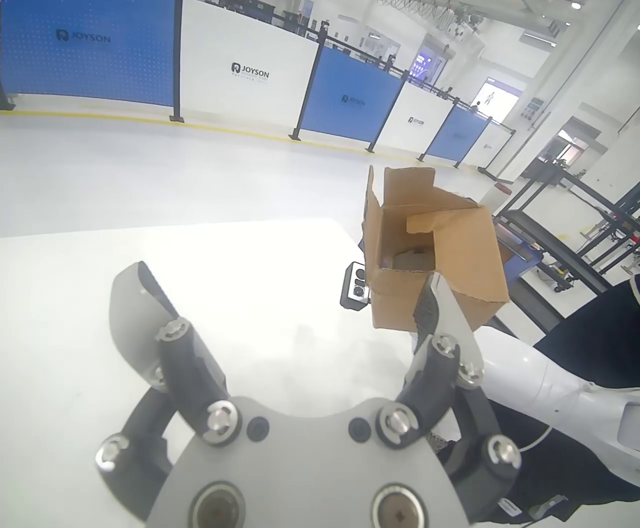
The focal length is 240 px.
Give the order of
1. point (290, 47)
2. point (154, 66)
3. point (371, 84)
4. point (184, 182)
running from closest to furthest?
point (184, 182), point (154, 66), point (290, 47), point (371, 84)

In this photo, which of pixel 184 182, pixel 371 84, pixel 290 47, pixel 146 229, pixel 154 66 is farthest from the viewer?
pixel 371 84

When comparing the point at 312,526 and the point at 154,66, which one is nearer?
the point at 312,526

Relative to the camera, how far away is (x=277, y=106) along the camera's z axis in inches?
117.61

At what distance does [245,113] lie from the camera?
291.6 cm

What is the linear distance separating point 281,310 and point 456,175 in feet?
17.764

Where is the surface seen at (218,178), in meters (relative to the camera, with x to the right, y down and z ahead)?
(-0.830, -0.766, 2.126)

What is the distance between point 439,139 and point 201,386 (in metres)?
5.495

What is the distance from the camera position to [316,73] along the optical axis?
283.5 centimetres

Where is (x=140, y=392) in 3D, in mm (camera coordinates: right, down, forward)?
(-255, 192, 343)

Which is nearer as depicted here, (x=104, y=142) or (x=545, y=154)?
(x=104, y=142)

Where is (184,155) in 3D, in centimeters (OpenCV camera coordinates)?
(-119.5, -103.1, 222.0)

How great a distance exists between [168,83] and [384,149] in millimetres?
3349

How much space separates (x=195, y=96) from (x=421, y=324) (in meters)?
3.380

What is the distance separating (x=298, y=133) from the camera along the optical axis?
10.982 ft

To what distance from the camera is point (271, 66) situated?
2620 mm

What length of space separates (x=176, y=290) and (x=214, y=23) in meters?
2.975

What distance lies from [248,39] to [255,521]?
3.370 meters

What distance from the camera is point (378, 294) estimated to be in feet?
0.558

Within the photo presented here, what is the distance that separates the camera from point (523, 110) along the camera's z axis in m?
4.408

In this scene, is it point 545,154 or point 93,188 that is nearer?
point 93,188

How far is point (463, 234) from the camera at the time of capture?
0.172 m

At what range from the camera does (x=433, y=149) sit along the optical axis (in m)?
4.526
